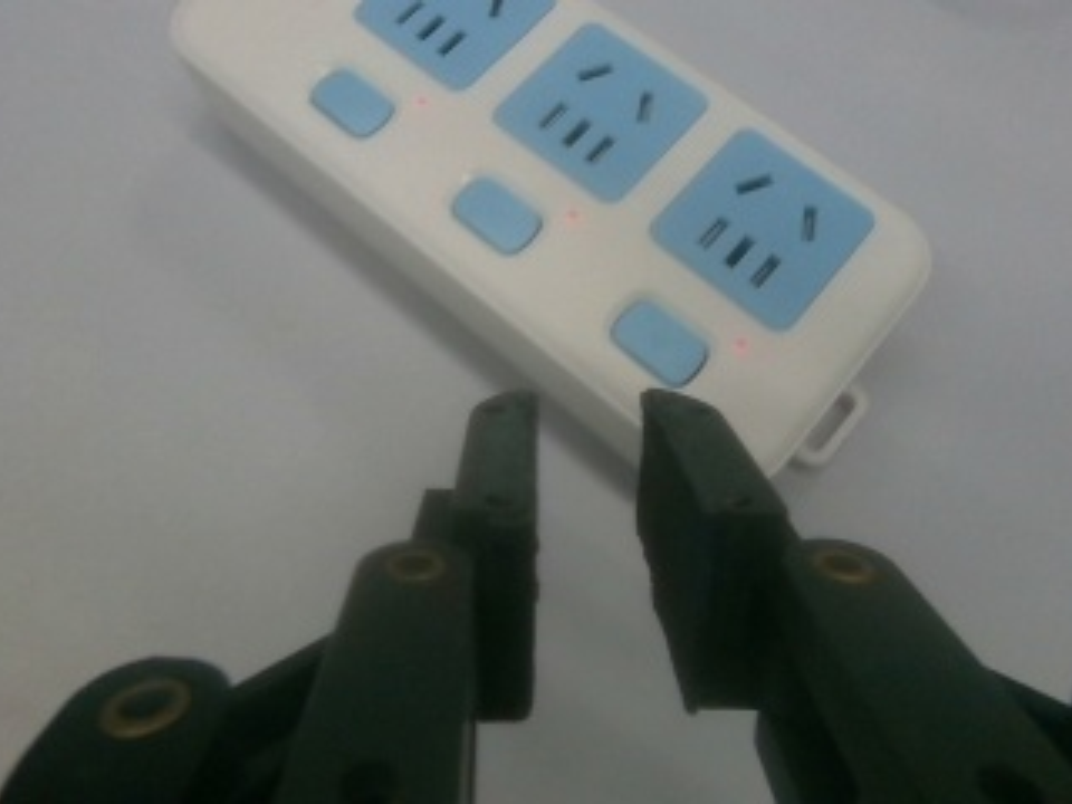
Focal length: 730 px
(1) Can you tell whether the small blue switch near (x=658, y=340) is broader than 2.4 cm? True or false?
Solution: false
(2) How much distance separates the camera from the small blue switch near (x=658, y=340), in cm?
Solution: 13.8 cm
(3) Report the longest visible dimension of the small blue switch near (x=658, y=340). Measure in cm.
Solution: 1.8 cm
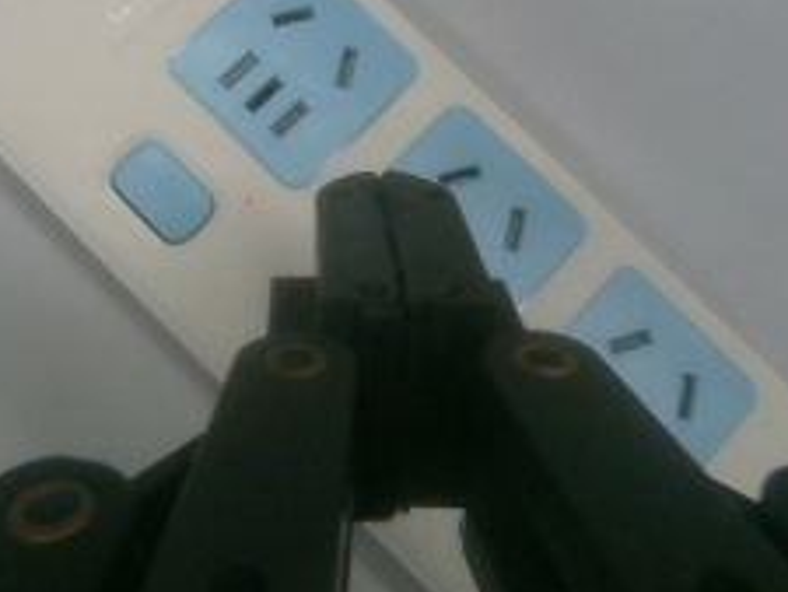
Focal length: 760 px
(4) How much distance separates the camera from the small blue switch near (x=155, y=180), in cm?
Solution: 13.2 cm
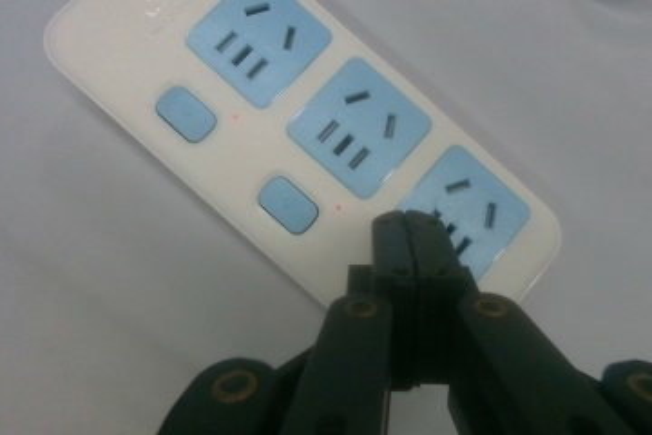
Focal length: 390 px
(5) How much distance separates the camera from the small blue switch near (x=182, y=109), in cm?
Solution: 11.8 cm
